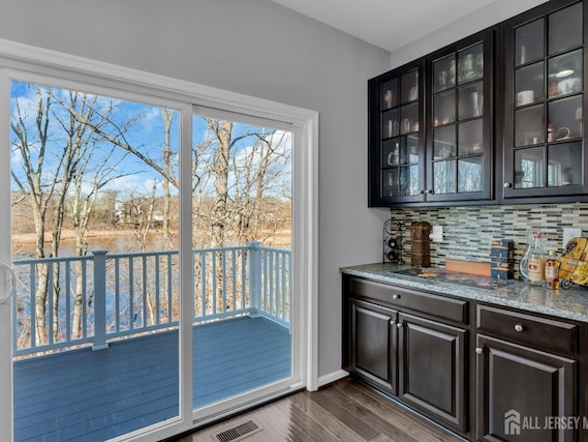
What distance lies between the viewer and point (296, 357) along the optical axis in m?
2.68

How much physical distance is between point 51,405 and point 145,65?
6.31 ft

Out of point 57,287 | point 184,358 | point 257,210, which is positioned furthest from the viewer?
point 257,210

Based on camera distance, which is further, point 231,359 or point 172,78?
point 231,359

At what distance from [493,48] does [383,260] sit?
1765mm

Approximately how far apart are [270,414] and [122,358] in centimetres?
104

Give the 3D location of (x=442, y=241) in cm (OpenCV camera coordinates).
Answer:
(120, 17, 282)

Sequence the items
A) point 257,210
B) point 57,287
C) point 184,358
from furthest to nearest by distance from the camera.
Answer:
1. point 257,210
2. point 184,358
3. point 57,287

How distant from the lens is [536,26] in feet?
6.62

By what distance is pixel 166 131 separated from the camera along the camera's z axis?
80.9 inches

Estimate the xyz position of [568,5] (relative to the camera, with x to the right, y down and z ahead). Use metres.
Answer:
(1.47, -1.15, 1.89)

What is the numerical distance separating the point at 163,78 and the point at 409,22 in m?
1.87

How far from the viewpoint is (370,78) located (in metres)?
2.96

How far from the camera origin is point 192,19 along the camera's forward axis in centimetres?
205

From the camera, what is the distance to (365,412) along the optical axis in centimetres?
235

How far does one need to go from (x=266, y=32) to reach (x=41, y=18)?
1.30 meters

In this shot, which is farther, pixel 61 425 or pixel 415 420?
pixel 415 420

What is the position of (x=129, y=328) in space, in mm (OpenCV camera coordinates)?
(-975, 637, 2000)

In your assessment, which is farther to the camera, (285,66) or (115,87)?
(285,66)

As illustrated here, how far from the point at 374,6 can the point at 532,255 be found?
1.97 metres

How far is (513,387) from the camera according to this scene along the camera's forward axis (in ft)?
6.02

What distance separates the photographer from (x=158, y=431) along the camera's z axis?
2.00 metres

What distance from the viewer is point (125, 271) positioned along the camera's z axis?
1976mm
